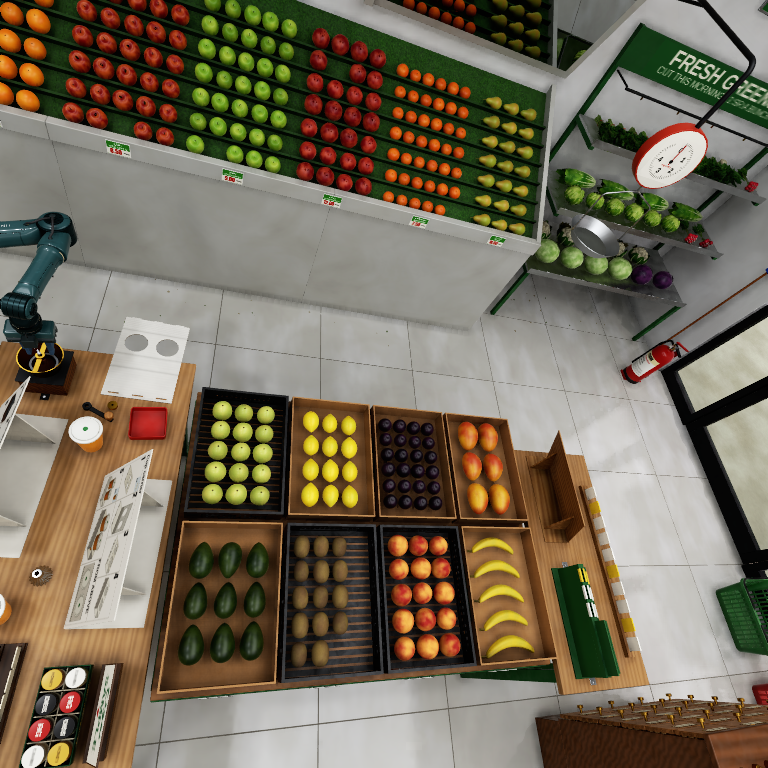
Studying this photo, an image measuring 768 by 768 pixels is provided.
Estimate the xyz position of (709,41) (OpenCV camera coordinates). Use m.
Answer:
(1.796, -1.889, 2.580)

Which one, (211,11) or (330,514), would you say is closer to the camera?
(330,514)

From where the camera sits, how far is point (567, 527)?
1.837 metres

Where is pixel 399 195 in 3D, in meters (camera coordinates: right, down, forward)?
(0.081, -0.982, 2.436)

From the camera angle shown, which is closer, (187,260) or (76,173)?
(76,173)

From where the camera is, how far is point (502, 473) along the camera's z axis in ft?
6.342

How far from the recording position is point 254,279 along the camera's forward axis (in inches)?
110.78

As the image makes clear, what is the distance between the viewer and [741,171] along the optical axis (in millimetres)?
3179

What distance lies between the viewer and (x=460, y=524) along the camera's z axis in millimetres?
1761

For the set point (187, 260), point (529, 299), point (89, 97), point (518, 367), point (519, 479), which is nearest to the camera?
point (519, 479)

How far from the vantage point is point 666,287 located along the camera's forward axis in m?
3.558

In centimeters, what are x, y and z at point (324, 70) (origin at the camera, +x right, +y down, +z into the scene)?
(-29.8, -157.1, 234.4)

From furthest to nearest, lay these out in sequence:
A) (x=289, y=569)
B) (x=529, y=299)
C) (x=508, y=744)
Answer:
(x=529, y=299), (x=508, y=744), (x=289, y=569)

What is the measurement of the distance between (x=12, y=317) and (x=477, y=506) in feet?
5.101

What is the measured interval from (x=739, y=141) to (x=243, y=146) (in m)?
3.212

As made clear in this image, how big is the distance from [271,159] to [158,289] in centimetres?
107.5

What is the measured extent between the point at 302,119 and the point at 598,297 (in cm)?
303.0

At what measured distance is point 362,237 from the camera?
2.580m

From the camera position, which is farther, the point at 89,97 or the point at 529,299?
the point at 529,299

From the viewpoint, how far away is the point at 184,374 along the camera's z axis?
169.7cm

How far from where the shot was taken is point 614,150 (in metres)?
2.762

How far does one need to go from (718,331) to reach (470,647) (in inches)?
127.32

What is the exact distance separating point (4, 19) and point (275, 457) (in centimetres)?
209.4
